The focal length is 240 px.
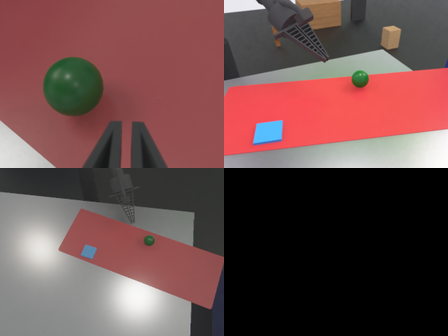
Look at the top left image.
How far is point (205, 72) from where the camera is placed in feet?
0.596

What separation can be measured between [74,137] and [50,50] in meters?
0.103

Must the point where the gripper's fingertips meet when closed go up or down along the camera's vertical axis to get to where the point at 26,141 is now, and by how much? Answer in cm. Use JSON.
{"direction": "down", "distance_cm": 2.2}

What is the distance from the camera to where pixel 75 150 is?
6.66 inches

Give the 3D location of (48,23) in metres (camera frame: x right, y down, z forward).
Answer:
(-0.070, -0.066, 0.270)

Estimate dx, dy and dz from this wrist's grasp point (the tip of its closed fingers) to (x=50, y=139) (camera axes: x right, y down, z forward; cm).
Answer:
(-5.0, 2.0, 8.8)

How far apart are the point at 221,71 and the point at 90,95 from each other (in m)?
0.101

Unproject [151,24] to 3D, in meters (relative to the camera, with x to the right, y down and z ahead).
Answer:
(0.038, -0.057, 0.230)

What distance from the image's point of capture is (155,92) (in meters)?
0.182

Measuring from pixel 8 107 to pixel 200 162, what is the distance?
0.515 feet

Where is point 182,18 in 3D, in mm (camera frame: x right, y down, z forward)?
(66, -62, 225)

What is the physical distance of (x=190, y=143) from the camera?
15.2 centimetres

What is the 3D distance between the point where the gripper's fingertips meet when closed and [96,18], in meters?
0.189

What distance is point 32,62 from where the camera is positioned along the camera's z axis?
0.237 m

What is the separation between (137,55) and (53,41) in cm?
9.2

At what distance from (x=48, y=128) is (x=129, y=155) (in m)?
0.068

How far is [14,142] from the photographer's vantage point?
18.8cm

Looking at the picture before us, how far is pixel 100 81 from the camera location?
168mm

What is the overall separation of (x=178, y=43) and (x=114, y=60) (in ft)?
0.188

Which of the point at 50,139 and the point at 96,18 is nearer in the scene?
the point at 50,139

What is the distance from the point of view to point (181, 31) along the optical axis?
0.215 m

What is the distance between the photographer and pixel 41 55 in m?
0.240

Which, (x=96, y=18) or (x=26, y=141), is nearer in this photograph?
(x=26, y=141)
